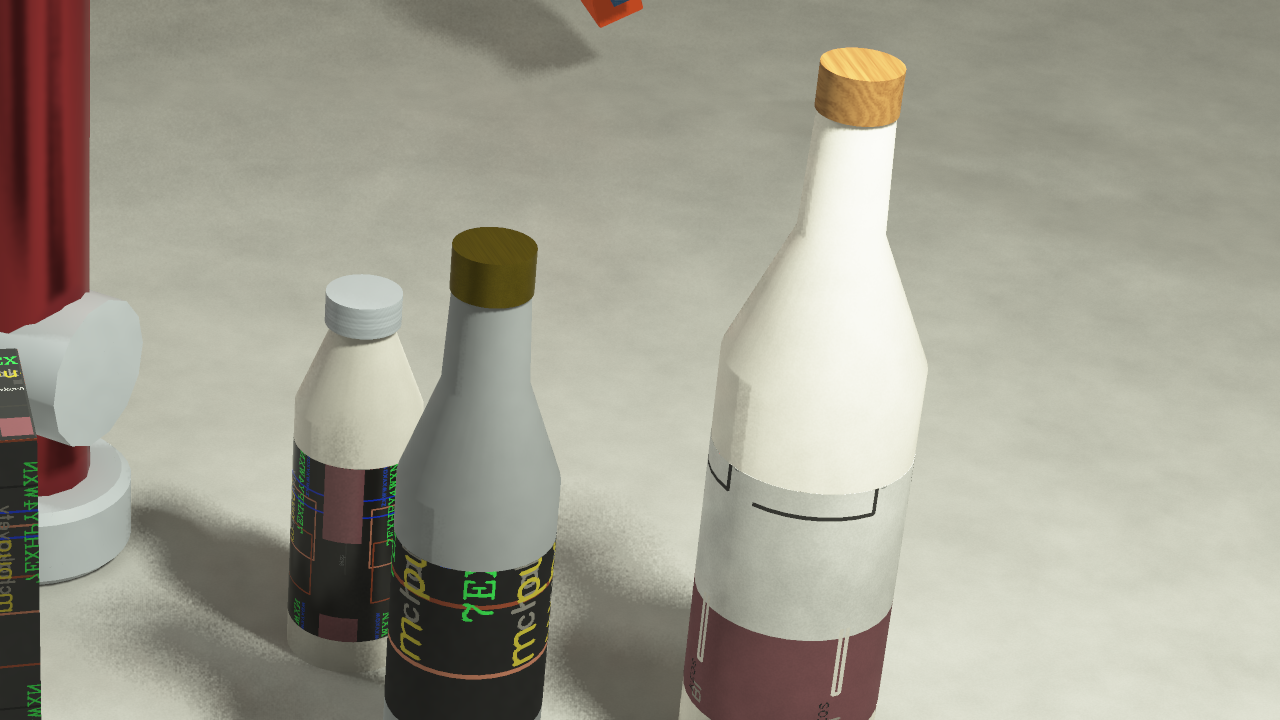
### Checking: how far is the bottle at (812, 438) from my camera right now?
101.9 centimeters

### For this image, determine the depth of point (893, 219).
159.7 centimeters

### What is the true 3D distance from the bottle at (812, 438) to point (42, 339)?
33.4 centimeters

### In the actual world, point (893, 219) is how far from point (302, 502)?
55.1 centimeters

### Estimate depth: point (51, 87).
111.6 centimeters

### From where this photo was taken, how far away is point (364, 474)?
112.3 centimeters

